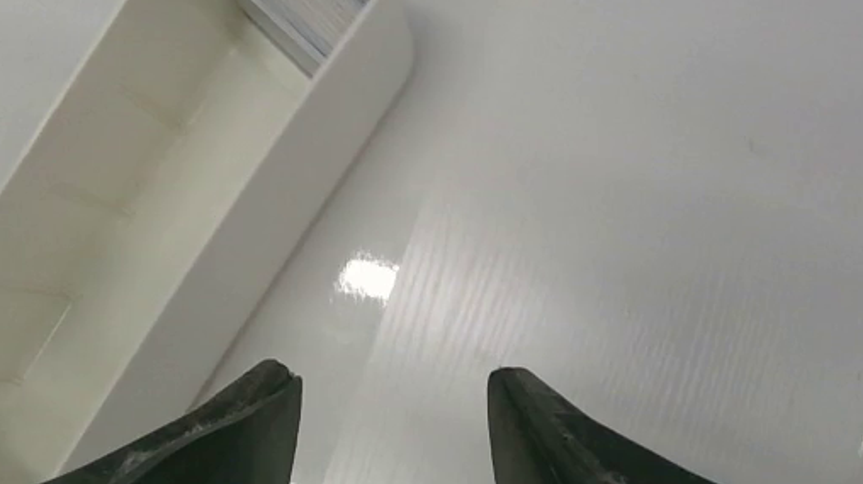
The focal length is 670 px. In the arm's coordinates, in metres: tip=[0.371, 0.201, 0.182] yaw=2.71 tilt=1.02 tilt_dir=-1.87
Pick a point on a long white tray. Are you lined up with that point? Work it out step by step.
Long white tray: pixel (189, 155)
Where the gripper would land if lowered vertically: (469, 381)
Error right in the picture ≈ -0.149 m
Error up in the picture ≈ 0.121 m
Picture right, in the arm's axes = (cos(yaw), sin(yaw)) = (cos(2.71), sin(2.71)) = (-0.908, 0.418)
Picture up, in the arm's axes = (-sin(yaw), cos(yaw)) = (-0.418, -0.908)
Move = error right * picture right + error up * picture up = -0.149 * (-0.908, 0.418) + 0.121 * (-0.418, -0.908) = (0.085, -0.172) m
New position = tip + move = (0.371, 0.201) + (0.085, -0.172) = (0.456, 0.029) m
Length of the move = sqrt(0.085^2 + (-0.172)^2) = 0.192 m
Lined up (within 0.02 m)? 0.192 >= 0.02, so no
